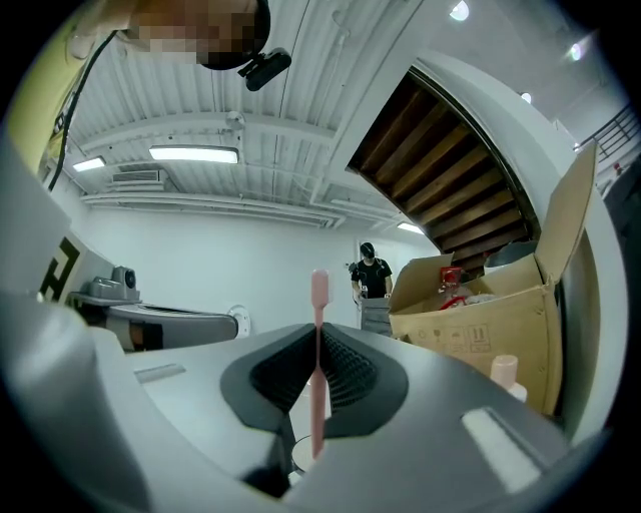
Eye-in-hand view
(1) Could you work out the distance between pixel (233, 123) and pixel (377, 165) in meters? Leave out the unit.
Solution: 1.63
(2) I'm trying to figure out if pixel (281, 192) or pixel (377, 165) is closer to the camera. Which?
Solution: pixel (377, 165)
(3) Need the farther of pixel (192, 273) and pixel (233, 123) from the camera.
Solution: pixel (192, 273)
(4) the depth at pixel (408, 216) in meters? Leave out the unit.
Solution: 1.85
